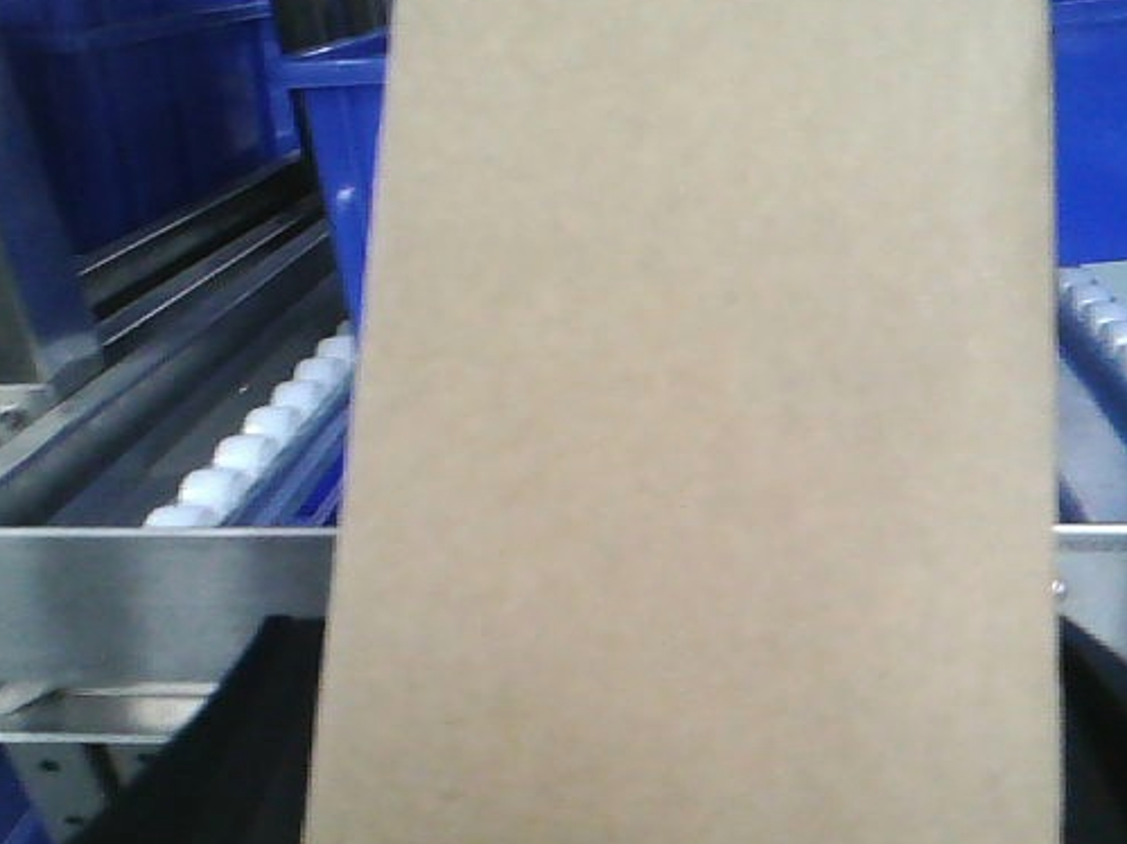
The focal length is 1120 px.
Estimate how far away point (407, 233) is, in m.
0.085
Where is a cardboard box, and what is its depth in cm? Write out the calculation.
Pixel: (692, 420)
Edges: (355, 417), (1053, 417)
Apparent size = 1053 - 355 = 698 px
True size: about 5.1 cm
Distance = focal length * true size / apparent size = 1120 * 5.1 / 698 = 8.2 cm
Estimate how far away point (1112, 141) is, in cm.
72.6
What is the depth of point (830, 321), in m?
0.081
